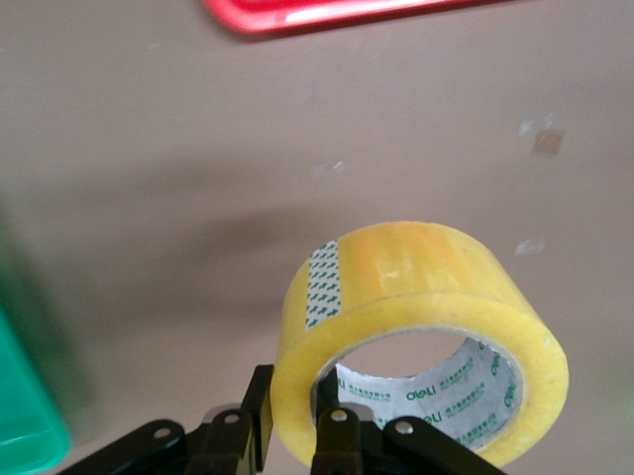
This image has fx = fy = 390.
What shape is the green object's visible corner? Rounded
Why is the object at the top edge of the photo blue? It isn't blue; it's red.
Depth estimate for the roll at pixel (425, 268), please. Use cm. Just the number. 12.3
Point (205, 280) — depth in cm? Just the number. 37.7
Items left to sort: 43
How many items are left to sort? 43 items
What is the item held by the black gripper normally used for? Sealing boxes and packages
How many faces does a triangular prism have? Five faces
